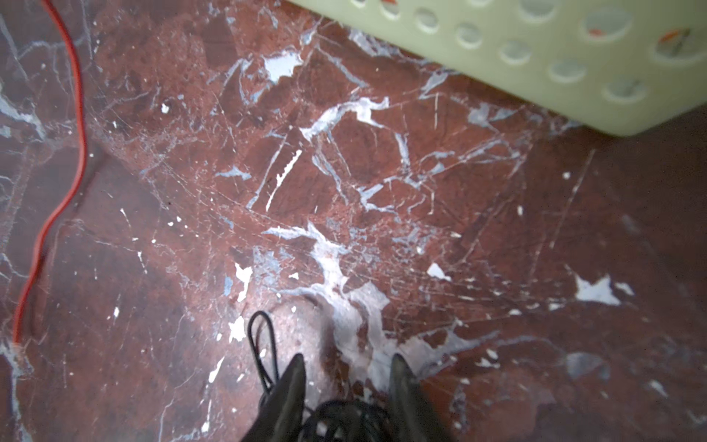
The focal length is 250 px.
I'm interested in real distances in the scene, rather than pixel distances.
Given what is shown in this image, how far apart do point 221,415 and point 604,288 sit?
162 millimetres

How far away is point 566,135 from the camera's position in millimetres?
89

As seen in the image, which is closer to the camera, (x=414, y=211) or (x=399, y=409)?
(x=399, y=409)

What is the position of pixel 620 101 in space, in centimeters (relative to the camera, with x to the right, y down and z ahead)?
(7.8, -3.2, 7.0)

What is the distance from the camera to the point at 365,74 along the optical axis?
0.373 ft

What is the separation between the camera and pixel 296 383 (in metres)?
0.079

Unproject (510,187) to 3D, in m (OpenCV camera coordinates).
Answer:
(0.062, -0.012, 0.093)

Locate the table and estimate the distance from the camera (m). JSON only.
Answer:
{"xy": [344, 172], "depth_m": 0.112}

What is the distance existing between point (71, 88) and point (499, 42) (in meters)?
0.264

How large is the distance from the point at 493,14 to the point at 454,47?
2.0cm

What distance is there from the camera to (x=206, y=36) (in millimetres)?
144

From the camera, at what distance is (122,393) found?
136 mm

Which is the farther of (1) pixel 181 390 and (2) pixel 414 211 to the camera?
(1) pixel 181 390

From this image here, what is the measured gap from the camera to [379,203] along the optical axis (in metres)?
0.106

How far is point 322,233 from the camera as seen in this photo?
0.112m

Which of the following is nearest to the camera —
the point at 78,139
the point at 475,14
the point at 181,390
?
the point at 475,14

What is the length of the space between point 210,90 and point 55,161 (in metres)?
0.135

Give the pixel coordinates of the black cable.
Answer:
(336, 415)

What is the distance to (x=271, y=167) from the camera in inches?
4.84
